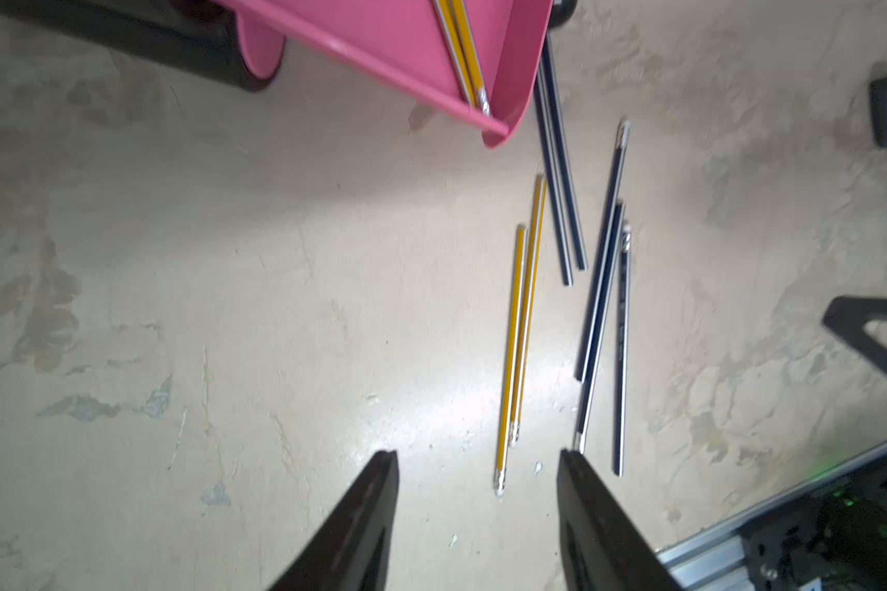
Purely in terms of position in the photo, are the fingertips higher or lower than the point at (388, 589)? higher
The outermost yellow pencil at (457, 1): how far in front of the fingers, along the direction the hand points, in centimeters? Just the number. 16
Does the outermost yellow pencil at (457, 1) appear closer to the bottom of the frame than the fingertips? no
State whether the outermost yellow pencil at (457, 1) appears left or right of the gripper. left
